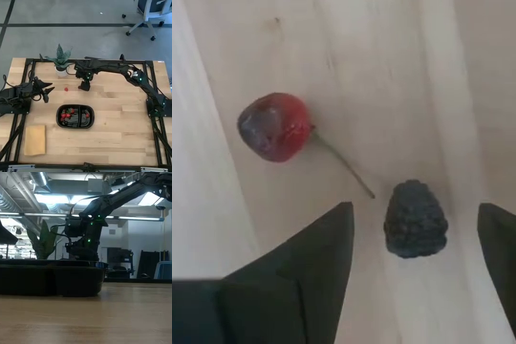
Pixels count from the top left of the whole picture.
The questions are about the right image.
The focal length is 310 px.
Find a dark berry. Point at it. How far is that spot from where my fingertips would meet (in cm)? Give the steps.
Where the fingertips would meet: pixel (411, 224), depth ~ 10.9 cm
Dark berry: pixel (416, 219), depth ~ 10.9 cm
Ahead = object depth - fingertip depth = 10.9 - 10.9 = 0.0 cm
Right of the fingertips ~ 0.2 cm
Down from the fingertips ~ -0.2 cm
Total distance = sqrt(ahead**2 + right**2 + down**2) = sqrt(0.0**2 + 0.2**2 + (-0.2)**2) = 0.3 cm
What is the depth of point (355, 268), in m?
0.129
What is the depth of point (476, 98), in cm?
11.7
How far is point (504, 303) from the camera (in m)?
0.087
